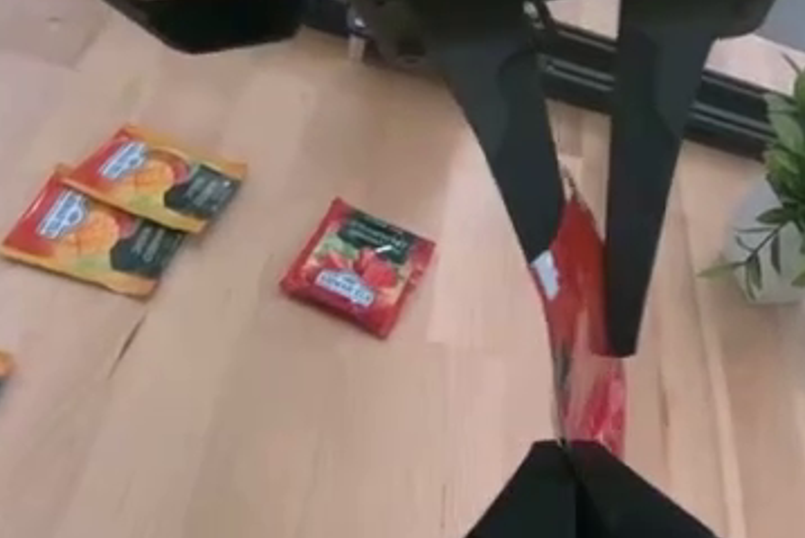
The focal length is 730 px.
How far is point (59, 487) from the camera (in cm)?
31.0
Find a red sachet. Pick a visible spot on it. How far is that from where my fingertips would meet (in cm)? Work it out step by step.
Where the fingertips would meet: at (556, 486), depth ≈ 10.9 cm
Red sachet: at (363, 262), depth ≈ 41.7 cm
Ahead = object depth - fingertip depth = 41.7 - 10.9 = 30.8 cm
Right of the fingertips ≈ -8.0 cm
Down from the fingertips ≈ -7.5 cm
Straight-line distance = √(ahead² + right² + down²) = √(30.8² + (-8.0)² + (-7.5)²) = 32.7 cm
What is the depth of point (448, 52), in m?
0.13
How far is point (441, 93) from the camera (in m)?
0.52
